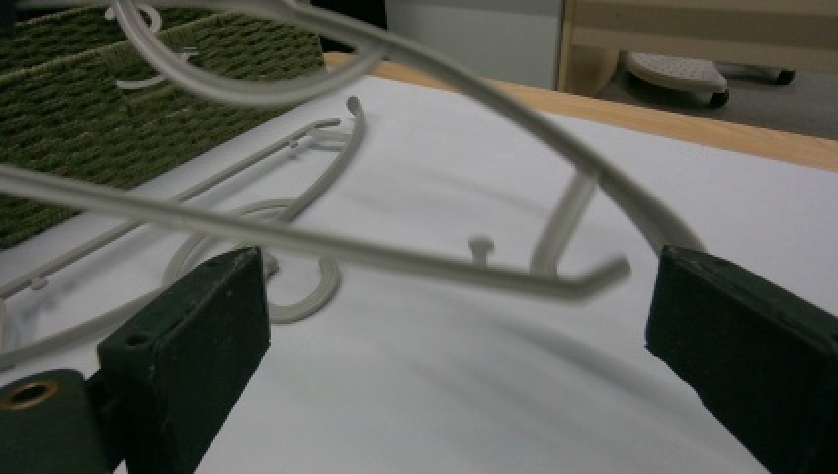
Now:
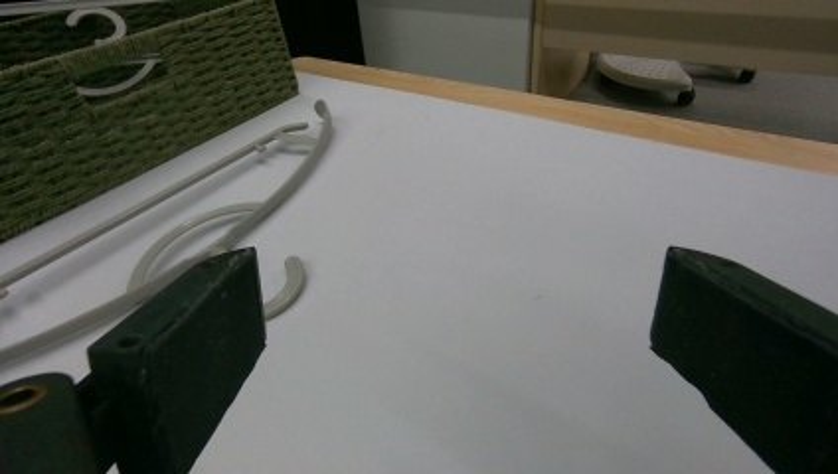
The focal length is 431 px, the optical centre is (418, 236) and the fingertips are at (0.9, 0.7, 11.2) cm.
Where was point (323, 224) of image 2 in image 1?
[356, 222]
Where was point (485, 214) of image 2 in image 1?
[521, 215]
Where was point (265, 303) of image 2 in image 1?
[298, 302]
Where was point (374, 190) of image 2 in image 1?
[408, 189]
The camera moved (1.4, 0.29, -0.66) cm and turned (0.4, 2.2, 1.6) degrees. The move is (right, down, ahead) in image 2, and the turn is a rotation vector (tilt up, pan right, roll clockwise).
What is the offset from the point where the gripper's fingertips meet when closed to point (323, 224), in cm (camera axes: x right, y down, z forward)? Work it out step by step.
Same point in image 1: (356, 222)
Lens distortion: small
Corrected for the turn = (356, 222) rotated by (-0.4, -2.2, -1.6) degrees = (339, 227)
Disparity in x = 339 − 323 = 16 px
Pixels from centre = 339 − 418 = -79 px
Depth = (focal length × move right − pixels from centre × move ahead) / disparity = (431 × 1.4 − (-79) × (-0.66)) / 16 = (603.4 − 52.14) / 16 = 551.26 / 16 = 34.5 cm
Right of the camera = (x − centre x) × depth / focal length = (323 − 418) × 34.5 / 431 = -7.6 cm
Down from the camera = (y − centre y) × depth / focal length = (224 − 236) × 34.5 / 431 = -1.0 cm
Offset = (right, down, depth) − fingertips = (-7.6, -1.0, 34.5) − (0.9, 0.7, 11.2) = (-8.5, -1.7, 23.3) cm
Between the fingers? no
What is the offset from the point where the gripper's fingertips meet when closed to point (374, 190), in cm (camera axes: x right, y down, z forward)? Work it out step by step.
Same point in image 1: (408, 189)
Lens distortion: small
Corrected for the turn = (408, 189) rotated by (-0.4, -2.2, -1.6) degrees = (390, 192)
Disparity in x = 390 − 374 = 16 px
Pixels from centre = 390 − 418 = -28 px
Depth = (focal length × move right − pixels from centre × move ahead) / disparity = (431 × 1.4 − (-28) × (-0.66)) / 16 = (603.4 − 18.48) / 16 = 584.92 / 16 = 36.6 cm
Right of the camera = (x − centre x) × depth / focal length = (374 − 418) × 36.6 / 431 = -3.7 cm
Down from the camera = (y − centre y) × depth / focal length = (190 − 236) × 36.6 / 431 = -3.9 cm
Offset = (right, down, depth) − fingertips = (-3.7, -3.9, 36.6) − (0.9, 0.7, 11.2) = (-4.6, -4.6, 25.4) cm
Between the fingers? no
